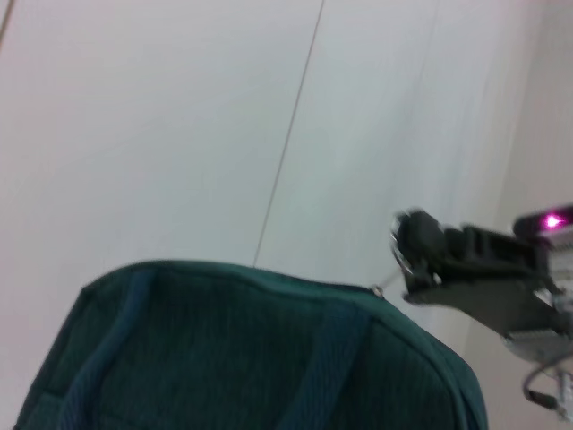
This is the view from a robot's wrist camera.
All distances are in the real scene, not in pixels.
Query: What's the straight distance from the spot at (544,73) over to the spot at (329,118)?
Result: Somewhere around 104.8 centimetres.
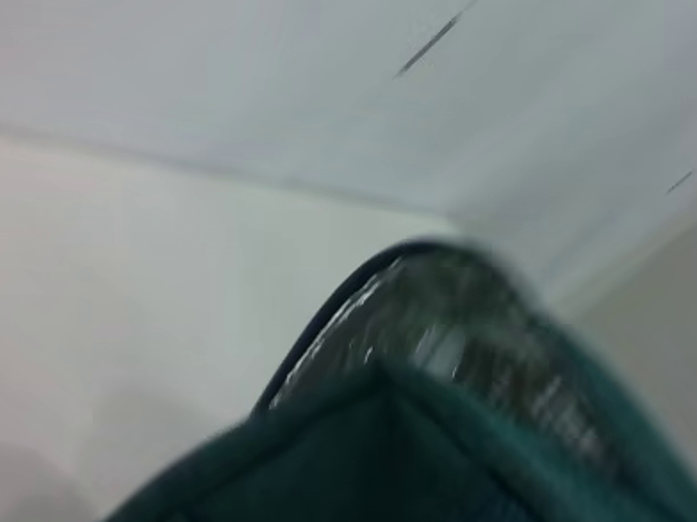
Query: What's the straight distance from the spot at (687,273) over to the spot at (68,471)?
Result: Somewhere around 127.2 centimetres.
